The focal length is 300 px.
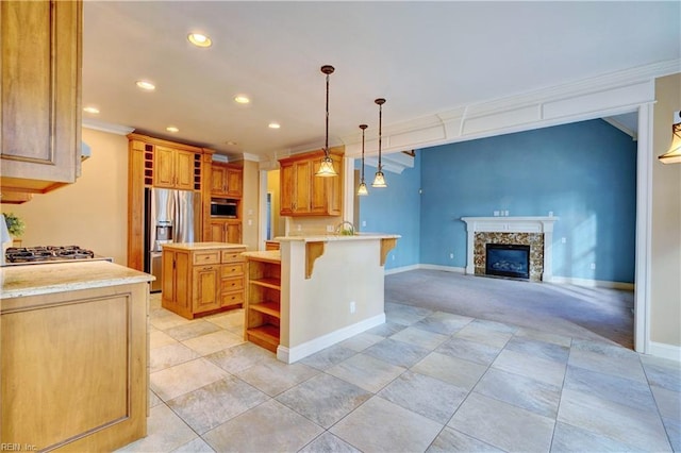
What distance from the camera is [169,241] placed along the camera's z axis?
514 cm

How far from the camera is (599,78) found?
3.03 metres

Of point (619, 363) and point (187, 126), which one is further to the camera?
point (187, 126)

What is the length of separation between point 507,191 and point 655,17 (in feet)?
18.5

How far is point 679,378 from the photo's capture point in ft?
8.05

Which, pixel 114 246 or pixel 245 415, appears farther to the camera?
pixel 114 246

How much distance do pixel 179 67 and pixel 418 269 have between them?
23.8 feet

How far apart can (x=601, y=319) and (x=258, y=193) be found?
6.34 metres

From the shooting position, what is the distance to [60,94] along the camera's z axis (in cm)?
131

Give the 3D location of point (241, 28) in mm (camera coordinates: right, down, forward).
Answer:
(-762, -1521, 2334)

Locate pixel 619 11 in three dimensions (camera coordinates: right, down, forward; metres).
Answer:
(1.95, -1.50, 2.12)

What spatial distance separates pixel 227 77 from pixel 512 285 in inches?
253

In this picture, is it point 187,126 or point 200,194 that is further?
point 200,194

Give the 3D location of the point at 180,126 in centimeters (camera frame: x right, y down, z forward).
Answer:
(-248, -156, 472)

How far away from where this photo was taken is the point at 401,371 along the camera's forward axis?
8.33 feet

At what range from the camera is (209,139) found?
551 centimetres

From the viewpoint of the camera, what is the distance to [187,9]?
212cm

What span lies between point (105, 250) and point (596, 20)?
253 inches

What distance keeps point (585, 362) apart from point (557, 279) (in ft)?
15.6

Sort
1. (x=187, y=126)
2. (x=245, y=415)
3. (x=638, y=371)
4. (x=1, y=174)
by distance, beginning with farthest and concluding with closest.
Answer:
1. (x=187, y=126)
2. (x=638, y=371)
3. (x=245, y=415)
4. (x=1, y=174)

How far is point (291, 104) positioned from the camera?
3846 mm

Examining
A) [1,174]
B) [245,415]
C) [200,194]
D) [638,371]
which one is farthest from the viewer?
[200,194]

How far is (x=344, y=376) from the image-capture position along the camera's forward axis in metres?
2.44
